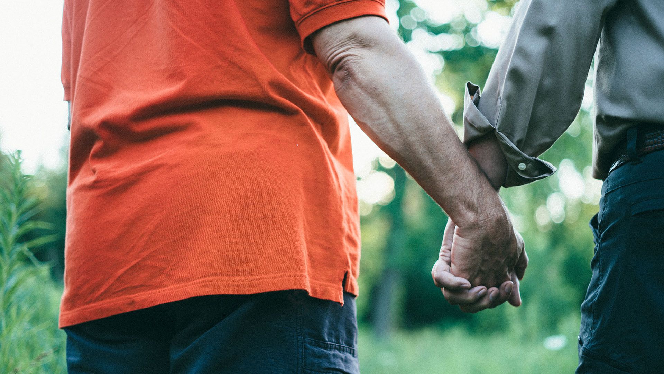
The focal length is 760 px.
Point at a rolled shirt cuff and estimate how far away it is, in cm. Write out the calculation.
Pixel: (511, 152)
Endpoints: (463, 99), (535, 179)
Span in pixels = √((535 − 463)² + (179 − 99)²) = 108 px
Physical span ≈ 16.3 cm
Distance from the camera = focal length × physical span / span in pixels = 760 × 16.3 / 108 = 114.7 cm
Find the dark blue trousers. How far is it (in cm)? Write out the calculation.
Pixel: (221, 336)
Endpoints: (67, 344), (357, 330)
Span in pixels = √((357 − 67)² + (344 − 330)²) = 290 px
Physical span ≈ 35.3 cm
Distance from the camera = focal length × physical span / span in pixels = 760 × 35.3 / 290 = 92.5 cm
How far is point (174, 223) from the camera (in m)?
0.923
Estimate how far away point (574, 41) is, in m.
1.094
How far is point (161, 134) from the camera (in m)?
0.951
